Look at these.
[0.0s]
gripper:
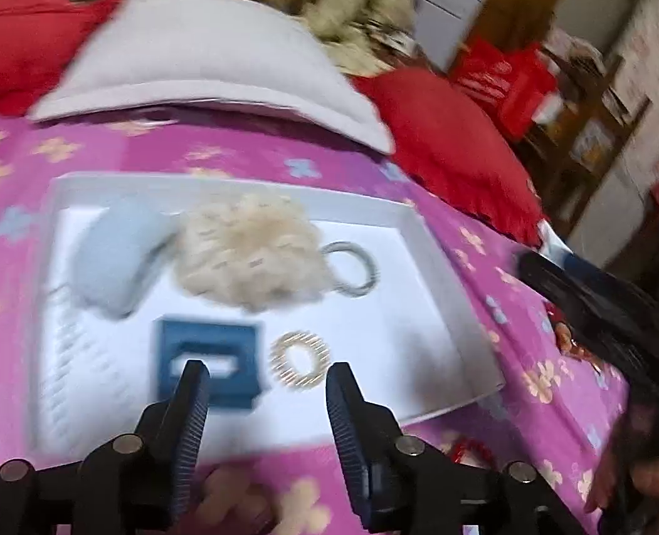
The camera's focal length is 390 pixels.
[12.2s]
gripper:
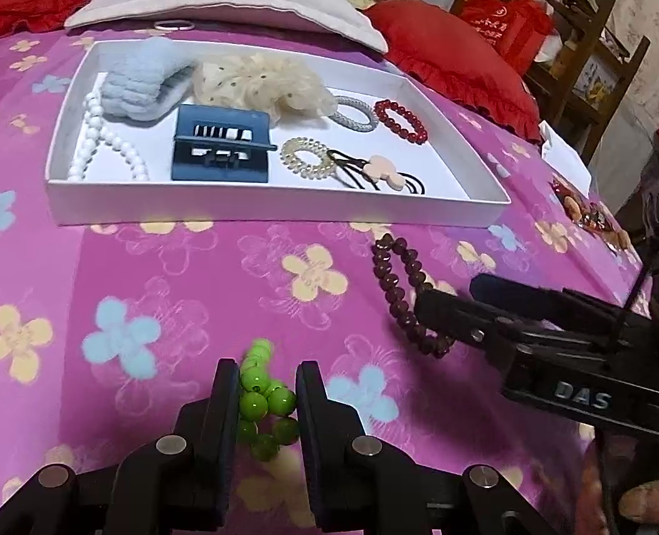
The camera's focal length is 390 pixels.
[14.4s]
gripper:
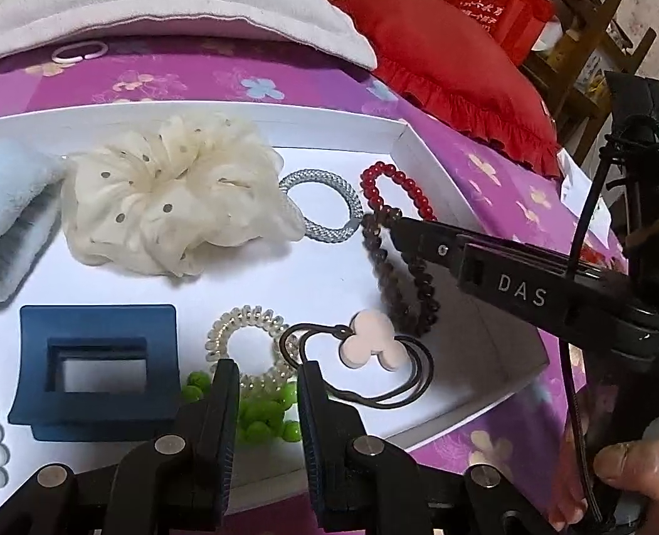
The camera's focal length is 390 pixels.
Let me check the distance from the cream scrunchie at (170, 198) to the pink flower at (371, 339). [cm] Straight line: 11.8 centimetres.
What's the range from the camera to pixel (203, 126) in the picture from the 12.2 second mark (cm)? It's roughly 23.4 centimetres from the lens.
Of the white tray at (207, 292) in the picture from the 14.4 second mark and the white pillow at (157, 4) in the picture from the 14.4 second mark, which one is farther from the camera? It would be the white pillow.
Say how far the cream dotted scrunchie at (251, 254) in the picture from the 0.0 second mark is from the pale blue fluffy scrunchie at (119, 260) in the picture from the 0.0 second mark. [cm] It comes to 8.8 centimetres.
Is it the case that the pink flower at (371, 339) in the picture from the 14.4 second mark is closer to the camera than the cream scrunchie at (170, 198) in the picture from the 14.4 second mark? no
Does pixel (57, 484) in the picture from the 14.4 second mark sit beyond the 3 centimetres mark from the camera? yes
